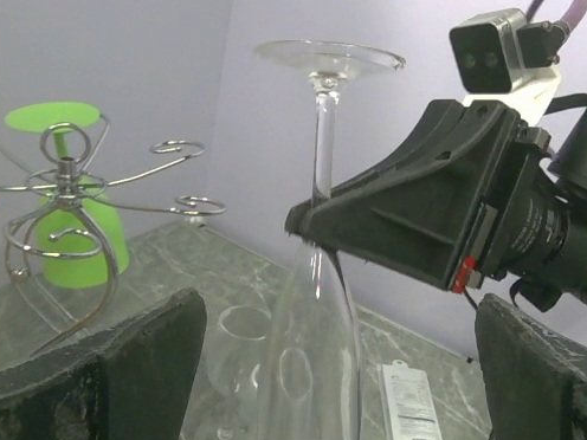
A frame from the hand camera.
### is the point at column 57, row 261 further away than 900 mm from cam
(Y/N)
N.

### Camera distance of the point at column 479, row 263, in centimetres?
Depth: 25.3 cm.

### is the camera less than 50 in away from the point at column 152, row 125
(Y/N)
Y.

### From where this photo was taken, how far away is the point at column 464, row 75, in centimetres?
About 30.3 cm.

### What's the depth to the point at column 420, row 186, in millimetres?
Around 245 mm.

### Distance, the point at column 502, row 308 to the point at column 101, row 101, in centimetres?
Roughly 78.6 cm.

